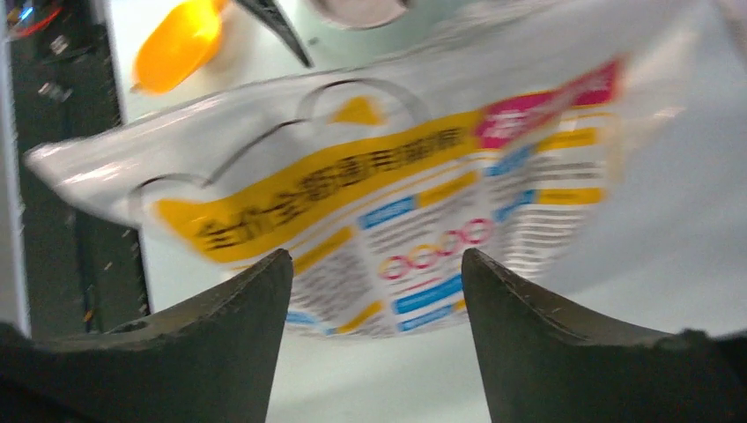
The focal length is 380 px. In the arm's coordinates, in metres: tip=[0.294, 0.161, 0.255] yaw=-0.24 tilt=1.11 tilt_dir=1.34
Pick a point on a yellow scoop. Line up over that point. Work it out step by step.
Yellow scoop: at (180, 48)
Going straight down, the gripper lands at: (379, 270)
Offset right in the image: about -0.220 m
Offset up in the image: about 0.255 m
Image right, in the arm's axes = (cos(yaw), sin(yaw)) = (cos(-0.24), sin(-0.24)) = (0.971, -0.238)
Image up, in the arm's axes = (-sin(yaw), cos(yaw)) = (0.238, 0.971)
Move = offset right * image right + offset up * image up = -0.220 * (0.971, -0.238) + 0.255 * (0.238, 0.971) = (-0.153, 0.300) m
Target = tip + move = (0.294, 0.161) + (-0.153, 0.300) = (0.141, 0.461) m
Distance to move = sqrt((-0.153)^2 + 0.300^2) = 0.337 m
Lined up to begin with (within 0.02 m)? 0.337 >= 0.02, so no
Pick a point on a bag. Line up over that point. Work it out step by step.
Bag: at (444, 150)
Going straight down, the gripper lands at: (379, 270)
Offset right in the image: about 0.033 m
Offset up in the image: about 0.053 m
Image right, in the arm's axes = (cos(yaw), sin(yaw)) = (cos(-0.24), sin(-0.24)) = (0.971, -0.238)
Image up, in the arm's axes = (-sin(yaw), cos(yaw)) = (0.238, 0.971)
Move = offset right * image right + offset up * image up = 0.033 * (0.971, -0.238) + 0.053 * (0.238, 0.971) = (0.045, 0.044) m
Target = tip + move = (0.294, 0.161) + (0.045, 0.044) = (0.339, 0.205) m
Distance to move = sqrt(0.045^2 + 0.044^2) = 0.063 m
Lined up to begin with (within 0.02 m)? 0.063 >= 0.02, so no
